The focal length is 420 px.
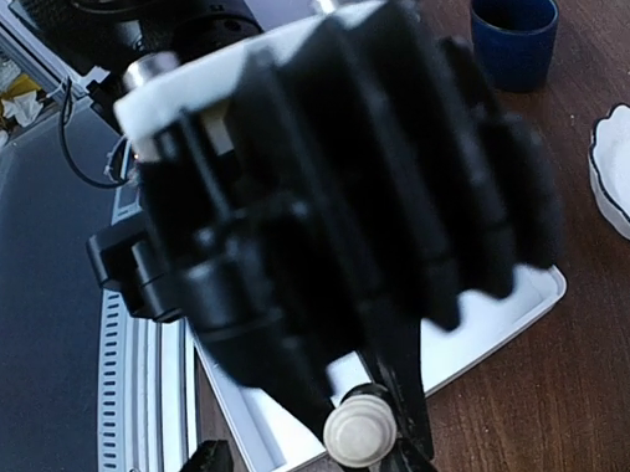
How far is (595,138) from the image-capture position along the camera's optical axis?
11.81 inches

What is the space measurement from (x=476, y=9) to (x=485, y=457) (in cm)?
40.0

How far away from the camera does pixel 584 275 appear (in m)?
0.301

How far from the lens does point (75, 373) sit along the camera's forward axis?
0.410m

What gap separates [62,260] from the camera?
491 mm

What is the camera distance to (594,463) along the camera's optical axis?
0.783ft

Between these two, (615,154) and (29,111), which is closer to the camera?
(615,154)

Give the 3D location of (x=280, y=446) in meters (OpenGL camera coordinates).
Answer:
(-0.028, -0.173, -0.318)

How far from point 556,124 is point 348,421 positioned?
38.9cm

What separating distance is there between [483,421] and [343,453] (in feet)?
0.811

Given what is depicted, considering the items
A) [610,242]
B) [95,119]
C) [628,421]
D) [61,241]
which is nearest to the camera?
[628,421]

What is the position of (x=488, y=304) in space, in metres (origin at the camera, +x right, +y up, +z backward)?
(0.139, -0.055, -0.315)

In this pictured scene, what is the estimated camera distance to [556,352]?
0.937 feet

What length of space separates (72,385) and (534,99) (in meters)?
0.592

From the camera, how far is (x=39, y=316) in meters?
0.466

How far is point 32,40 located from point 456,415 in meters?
0.761

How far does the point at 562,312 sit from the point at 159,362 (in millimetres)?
369

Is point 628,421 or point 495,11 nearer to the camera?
point 628,421

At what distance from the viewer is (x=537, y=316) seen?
266 mm

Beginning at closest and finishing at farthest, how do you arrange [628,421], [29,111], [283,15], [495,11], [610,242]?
[628,421], [610,242], [495,11], [283,15], [29,111]

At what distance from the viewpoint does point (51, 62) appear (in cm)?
56.8

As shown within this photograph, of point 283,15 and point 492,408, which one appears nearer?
point 492,408

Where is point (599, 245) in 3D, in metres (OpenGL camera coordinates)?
(0.244, -0.008, -0.305)
